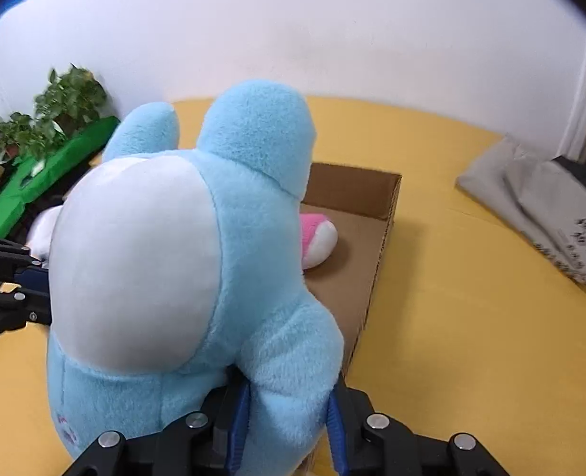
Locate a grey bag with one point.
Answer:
(541, 204)

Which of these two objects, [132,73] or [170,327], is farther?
[132,73]

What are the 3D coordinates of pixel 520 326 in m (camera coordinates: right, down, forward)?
(0.295, 0.099, 0.281)

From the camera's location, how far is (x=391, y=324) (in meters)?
0.311

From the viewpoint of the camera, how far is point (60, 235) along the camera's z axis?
81 mm

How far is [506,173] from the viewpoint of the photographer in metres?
0.413

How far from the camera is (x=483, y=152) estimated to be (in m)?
0.548

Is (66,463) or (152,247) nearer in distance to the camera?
(152,247)

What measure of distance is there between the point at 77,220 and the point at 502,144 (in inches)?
29.18

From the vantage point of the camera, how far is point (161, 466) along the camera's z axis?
0.049 m

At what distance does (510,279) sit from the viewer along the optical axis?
1.081 ft

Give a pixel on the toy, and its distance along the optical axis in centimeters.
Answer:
(170,262), 8.0 centimeters

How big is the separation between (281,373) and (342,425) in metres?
0.028

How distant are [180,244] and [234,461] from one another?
2.56 inches

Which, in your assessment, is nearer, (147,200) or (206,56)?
(147,200)

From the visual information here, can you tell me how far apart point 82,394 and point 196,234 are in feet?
0.241

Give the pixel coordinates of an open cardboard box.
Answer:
[376, 252]

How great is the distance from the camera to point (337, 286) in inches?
13.67

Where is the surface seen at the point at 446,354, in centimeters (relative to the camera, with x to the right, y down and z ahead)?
(17.5, 12.3, 27.7)

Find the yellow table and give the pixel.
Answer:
(500, 385)

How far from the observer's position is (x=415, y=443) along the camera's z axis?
5.8 cm
